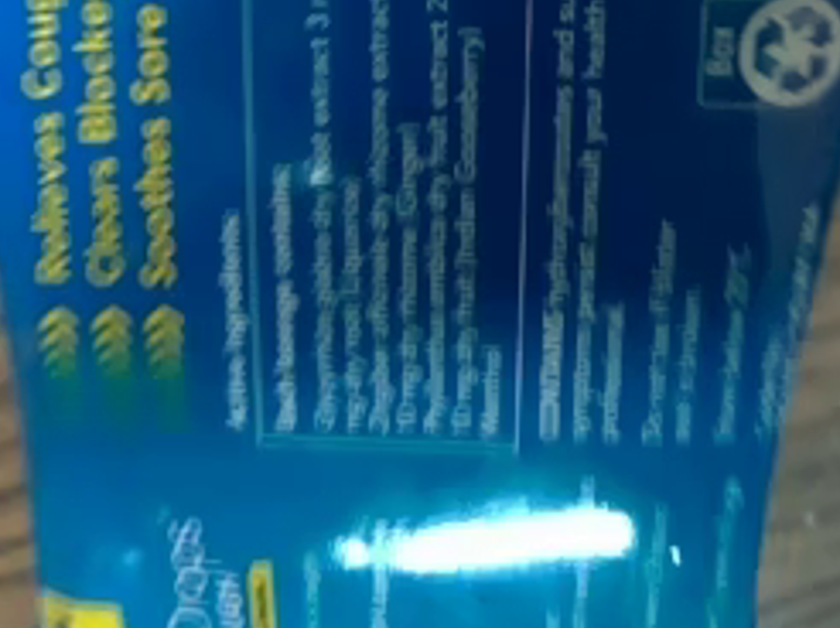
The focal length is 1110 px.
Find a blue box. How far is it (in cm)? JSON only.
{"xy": [401, 56], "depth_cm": 9.2}
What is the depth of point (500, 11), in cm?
9.0
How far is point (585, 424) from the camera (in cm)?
9.9
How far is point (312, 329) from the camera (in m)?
0.099
